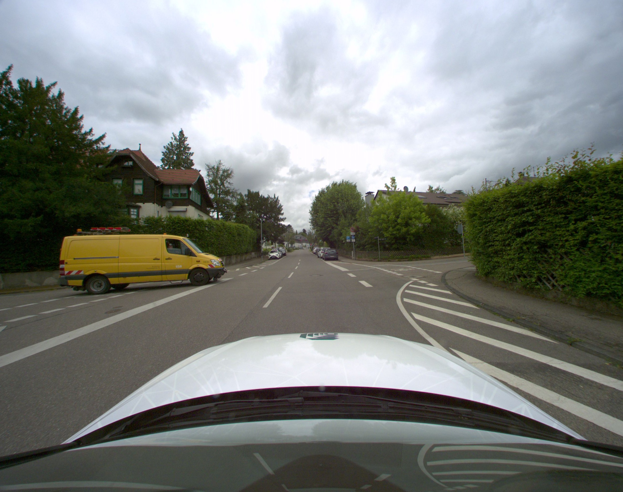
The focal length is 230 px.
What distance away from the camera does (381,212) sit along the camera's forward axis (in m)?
24.2

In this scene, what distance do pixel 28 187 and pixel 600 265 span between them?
22.9m

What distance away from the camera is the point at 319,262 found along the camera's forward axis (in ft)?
83.5

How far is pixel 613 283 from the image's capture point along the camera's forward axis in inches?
167

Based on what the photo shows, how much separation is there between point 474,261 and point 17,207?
867 inches

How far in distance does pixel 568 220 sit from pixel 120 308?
11157 millimetres

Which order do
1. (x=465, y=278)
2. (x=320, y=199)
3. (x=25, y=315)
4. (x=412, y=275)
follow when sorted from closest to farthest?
(x=25, y=315) → (x=465, y=278) → (x=412, y=275) → (x=320, y=199)

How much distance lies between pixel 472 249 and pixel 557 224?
2.78 meters

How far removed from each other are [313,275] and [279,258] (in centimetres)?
2392

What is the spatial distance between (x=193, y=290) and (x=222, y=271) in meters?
2.11

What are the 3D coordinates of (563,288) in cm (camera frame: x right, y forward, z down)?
(534, 503, 93)

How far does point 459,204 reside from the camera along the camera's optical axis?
8921 mm

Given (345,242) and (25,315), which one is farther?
(345,242)

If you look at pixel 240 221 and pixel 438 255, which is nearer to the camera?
pixel 438 255

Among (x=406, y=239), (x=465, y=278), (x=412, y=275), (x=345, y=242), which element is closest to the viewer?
(x=465, y=278)

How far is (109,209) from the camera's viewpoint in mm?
16211

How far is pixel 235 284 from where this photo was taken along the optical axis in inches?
403

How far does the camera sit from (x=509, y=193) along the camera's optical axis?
6.28 m

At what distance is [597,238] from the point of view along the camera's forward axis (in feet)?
14.3

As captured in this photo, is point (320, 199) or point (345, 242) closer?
point (345, 242)

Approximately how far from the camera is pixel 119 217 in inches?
732

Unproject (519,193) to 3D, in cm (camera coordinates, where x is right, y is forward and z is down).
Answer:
(521, 596, -130)

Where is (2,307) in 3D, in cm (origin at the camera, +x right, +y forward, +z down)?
(-1019, 757, 202)
